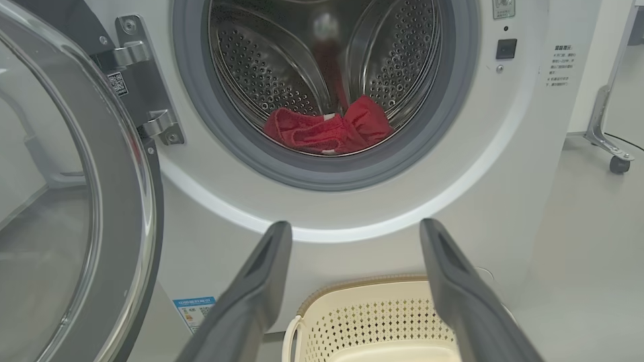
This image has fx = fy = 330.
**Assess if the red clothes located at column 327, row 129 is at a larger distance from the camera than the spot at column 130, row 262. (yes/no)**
yes

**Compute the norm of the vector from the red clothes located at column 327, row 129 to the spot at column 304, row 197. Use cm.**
Straight line: 10.8cm.

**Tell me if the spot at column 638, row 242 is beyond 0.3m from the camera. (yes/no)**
yes

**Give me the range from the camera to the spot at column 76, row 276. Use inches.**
10.3in.

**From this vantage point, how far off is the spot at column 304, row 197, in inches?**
Estimated at 17.0in.

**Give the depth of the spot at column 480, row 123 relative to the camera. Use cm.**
Somewhere near 37.8cm.

